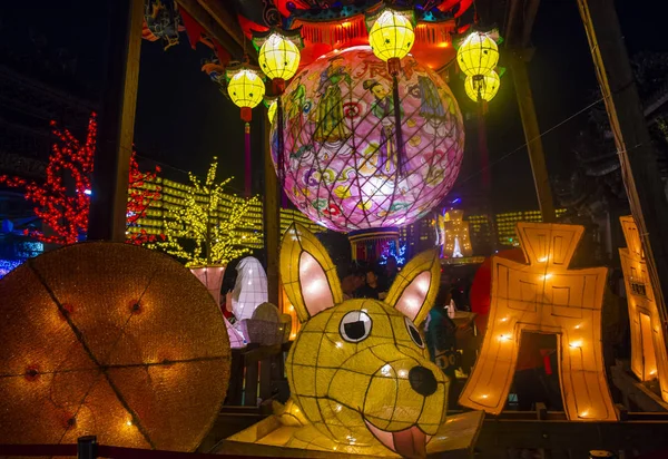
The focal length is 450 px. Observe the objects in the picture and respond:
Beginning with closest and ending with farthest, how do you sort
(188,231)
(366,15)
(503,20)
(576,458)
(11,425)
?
(11,425) → (576,458) → (366,15) → (503,20) → (188,231)

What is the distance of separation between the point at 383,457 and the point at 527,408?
11.1ft

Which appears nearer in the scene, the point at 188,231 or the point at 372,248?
the point at 372,248

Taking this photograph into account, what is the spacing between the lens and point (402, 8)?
341 cm

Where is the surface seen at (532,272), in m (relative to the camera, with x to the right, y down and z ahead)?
(1.40, 0.30, 3.19)

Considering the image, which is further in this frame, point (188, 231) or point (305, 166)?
point (188, 231)

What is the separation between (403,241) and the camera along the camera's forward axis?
71.7ft

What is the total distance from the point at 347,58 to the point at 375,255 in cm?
180

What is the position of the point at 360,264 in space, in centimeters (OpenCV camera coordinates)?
(27, 36, 462)

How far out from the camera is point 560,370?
304 cm

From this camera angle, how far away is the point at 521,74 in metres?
5.84

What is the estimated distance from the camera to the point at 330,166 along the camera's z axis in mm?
3529

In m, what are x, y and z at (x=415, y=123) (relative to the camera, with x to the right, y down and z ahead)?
(0.62, -0.81, 3.47)

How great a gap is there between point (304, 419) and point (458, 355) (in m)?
4.38

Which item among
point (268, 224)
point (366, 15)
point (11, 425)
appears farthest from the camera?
point (268, 224)

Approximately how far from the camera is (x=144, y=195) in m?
13.7

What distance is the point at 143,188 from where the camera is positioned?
43.9 ft

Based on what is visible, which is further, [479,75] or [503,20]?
[503,20]

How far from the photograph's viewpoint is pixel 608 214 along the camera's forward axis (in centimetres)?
1356

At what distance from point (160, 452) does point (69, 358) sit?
571 mm

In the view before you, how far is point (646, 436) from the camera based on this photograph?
2.46 metres

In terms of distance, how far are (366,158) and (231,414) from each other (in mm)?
2006

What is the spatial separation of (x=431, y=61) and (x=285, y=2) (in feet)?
5.07
